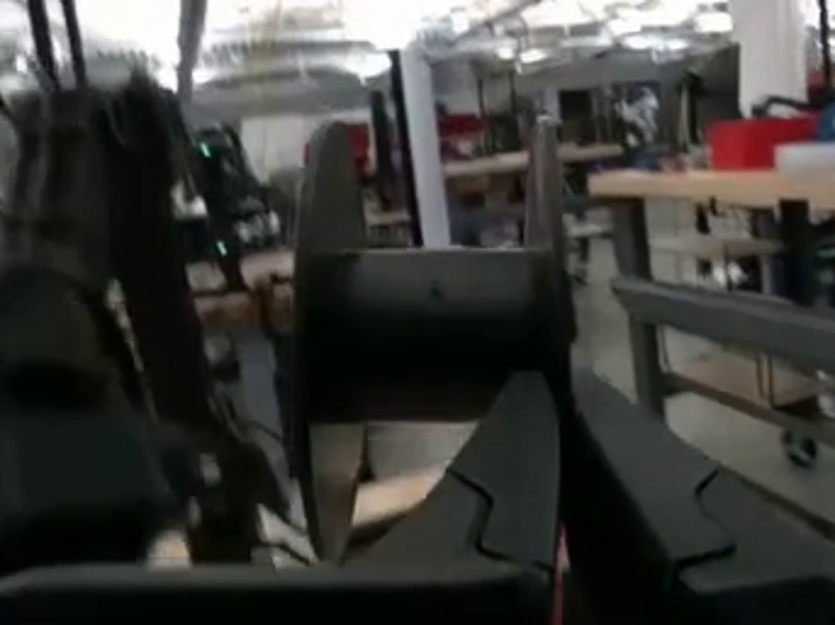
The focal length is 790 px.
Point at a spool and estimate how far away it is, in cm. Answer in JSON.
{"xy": [422, 322], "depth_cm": 11.7}
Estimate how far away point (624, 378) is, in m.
3.56
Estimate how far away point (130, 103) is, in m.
0.47
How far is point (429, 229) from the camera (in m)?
3.63
